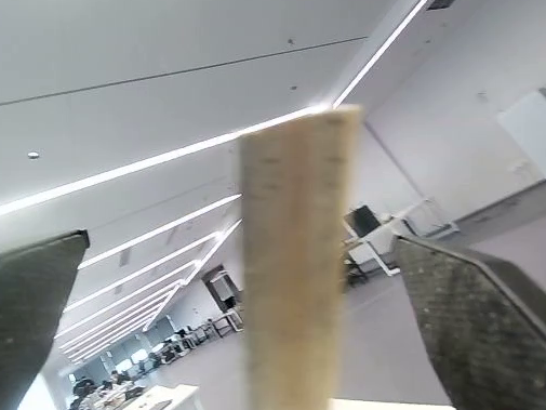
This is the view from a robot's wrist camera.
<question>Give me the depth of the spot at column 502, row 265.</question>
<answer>It's 6.6 cm away.</answer>
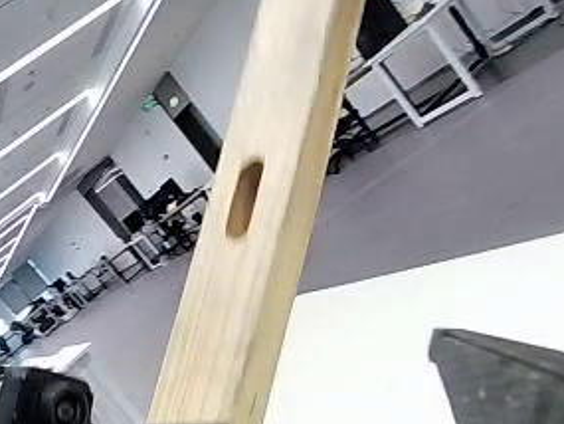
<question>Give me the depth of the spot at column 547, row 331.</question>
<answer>It's 45.7 cm away.</answer>
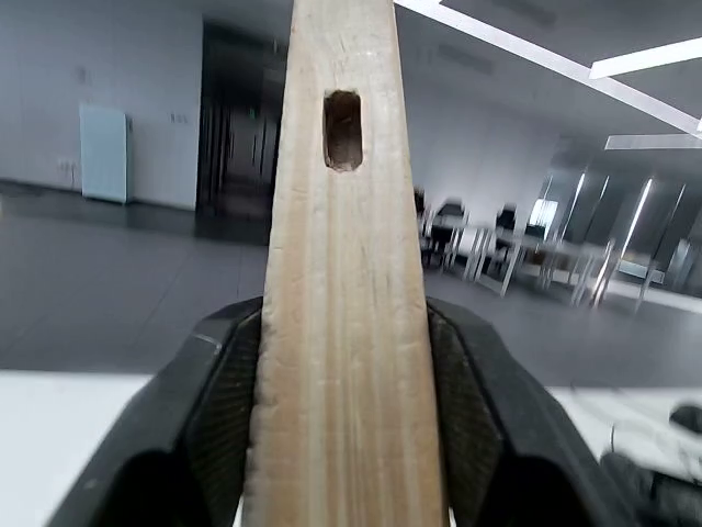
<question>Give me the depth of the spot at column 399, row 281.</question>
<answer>It's 8.0 cm away.</answer>
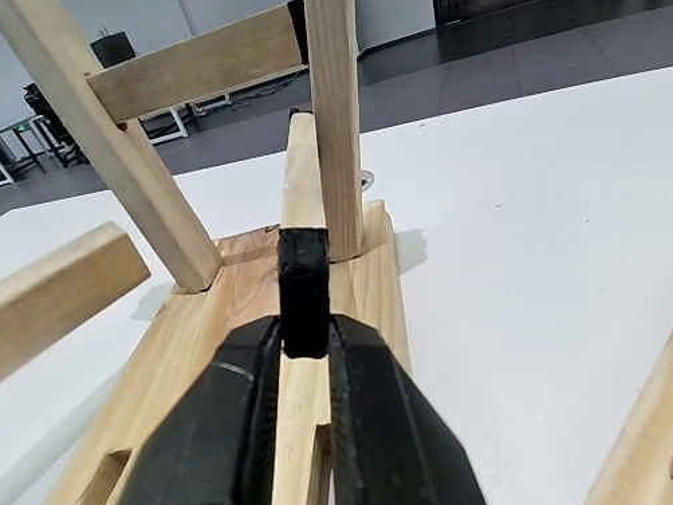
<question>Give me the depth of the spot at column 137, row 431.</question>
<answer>It's 15.6 cm away.</answer>
